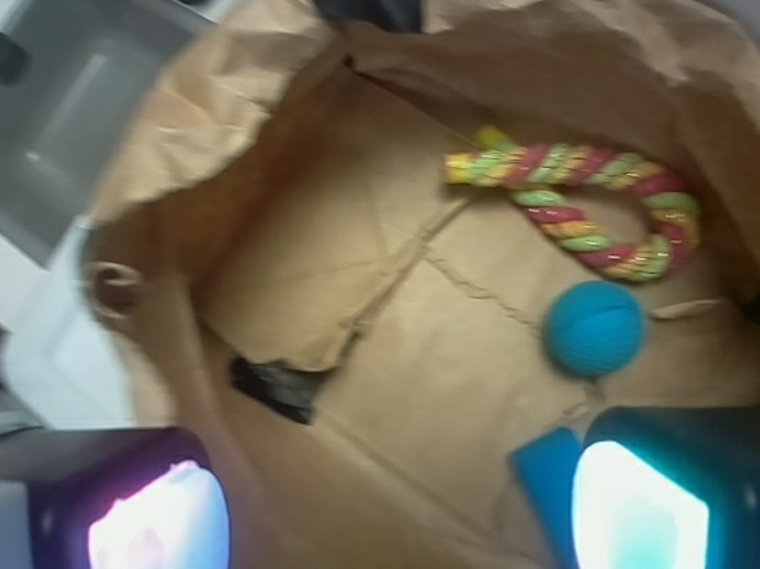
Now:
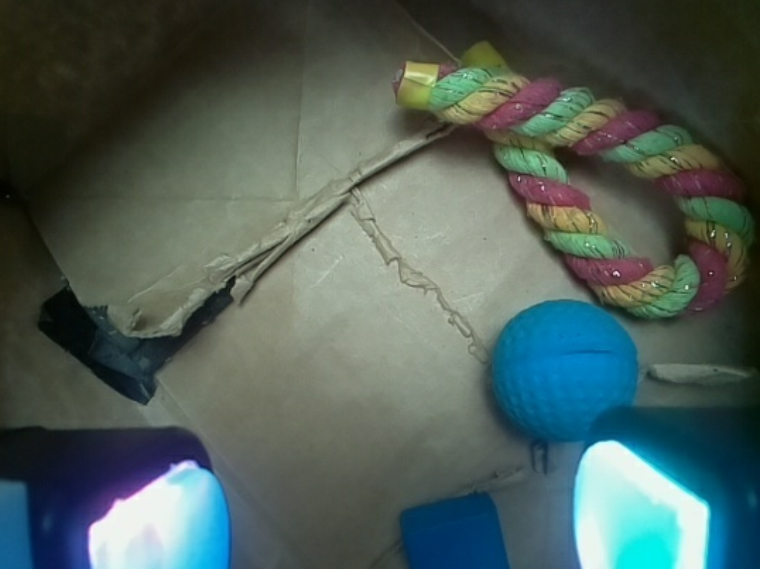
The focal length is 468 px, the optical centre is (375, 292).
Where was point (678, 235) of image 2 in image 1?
[648, 221]
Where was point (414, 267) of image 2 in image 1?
[477, 285]
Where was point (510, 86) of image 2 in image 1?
[517, 156]
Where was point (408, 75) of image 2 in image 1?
[449, 164]
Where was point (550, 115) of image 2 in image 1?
[546, 167]
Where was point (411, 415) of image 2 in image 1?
[500, 386]
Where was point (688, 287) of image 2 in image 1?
[664, 254]
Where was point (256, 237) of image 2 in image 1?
[366, 290]
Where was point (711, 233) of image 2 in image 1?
[670, 215]
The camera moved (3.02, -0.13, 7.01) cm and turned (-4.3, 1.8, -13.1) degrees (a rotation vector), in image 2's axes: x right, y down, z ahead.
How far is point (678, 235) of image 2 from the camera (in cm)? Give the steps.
Match in image 1: (648, 221)
Lens distortion: too large to triangulate
Estimated depth: about 15.2 cm
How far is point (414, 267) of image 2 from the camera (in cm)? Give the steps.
Match in image 1: (477, 285)
Lens distortion: small
With the camera's turn undone = (477, 285) rotated by (4.3, -1.8, 13.1) degrees = (465, 272)
Shift in x = 465 - 414 = 51 px
Pixels from centre = 465 - 375 = 90 px
Depth = (focal length * move right - pixels from centre * move ahead) / shift = (468 * 3.02 - 90 * 7.01) / 51 = (1413.36 - 630.9) / 51 = 782.46 / 51 = 15.3 cm
